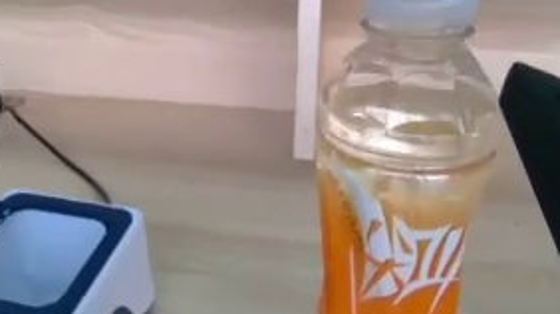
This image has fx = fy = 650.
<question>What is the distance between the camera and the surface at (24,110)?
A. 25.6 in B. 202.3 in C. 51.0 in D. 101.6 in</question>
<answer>A</answer>
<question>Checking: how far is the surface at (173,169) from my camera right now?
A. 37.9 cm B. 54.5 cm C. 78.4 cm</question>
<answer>B</answer>
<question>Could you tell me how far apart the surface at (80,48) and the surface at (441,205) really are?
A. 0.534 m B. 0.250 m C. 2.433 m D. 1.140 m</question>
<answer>A</answer>
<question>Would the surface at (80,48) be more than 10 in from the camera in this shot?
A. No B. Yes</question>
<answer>B</answer>
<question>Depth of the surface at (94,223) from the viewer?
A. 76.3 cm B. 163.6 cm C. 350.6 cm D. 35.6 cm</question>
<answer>D</answer>
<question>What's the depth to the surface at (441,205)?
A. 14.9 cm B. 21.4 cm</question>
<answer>B</answer>
